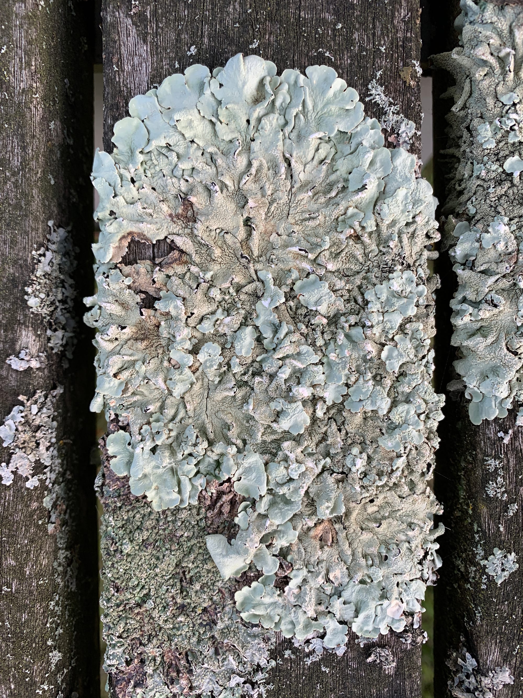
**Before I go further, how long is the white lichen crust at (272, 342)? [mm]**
165 mm

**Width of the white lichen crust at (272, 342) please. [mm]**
94 mm

